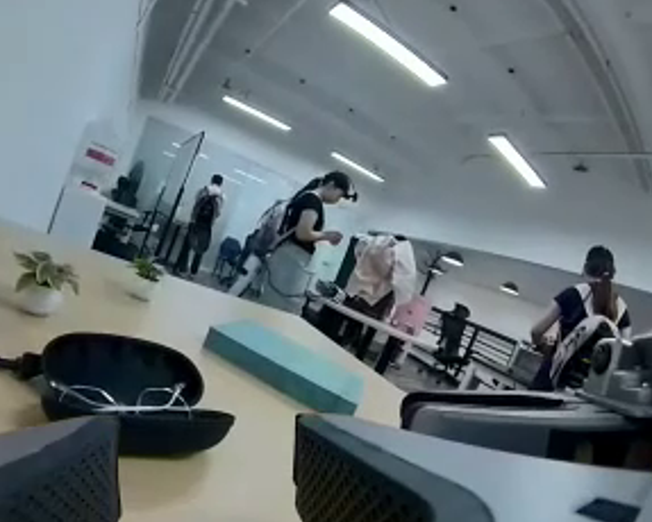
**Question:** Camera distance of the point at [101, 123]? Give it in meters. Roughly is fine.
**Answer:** 1.8 metres

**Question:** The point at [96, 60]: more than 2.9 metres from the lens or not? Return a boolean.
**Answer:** False

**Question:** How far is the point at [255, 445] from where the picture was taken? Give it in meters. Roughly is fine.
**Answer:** 0.3 metres

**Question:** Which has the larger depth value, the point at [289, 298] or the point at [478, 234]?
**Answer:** The point at [478, 234]

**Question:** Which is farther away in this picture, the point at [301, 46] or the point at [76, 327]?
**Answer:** The point at [301, 46]

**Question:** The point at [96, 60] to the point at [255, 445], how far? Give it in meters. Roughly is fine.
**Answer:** 1.9 metres

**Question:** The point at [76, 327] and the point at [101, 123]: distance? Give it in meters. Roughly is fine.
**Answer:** 2.0 metres

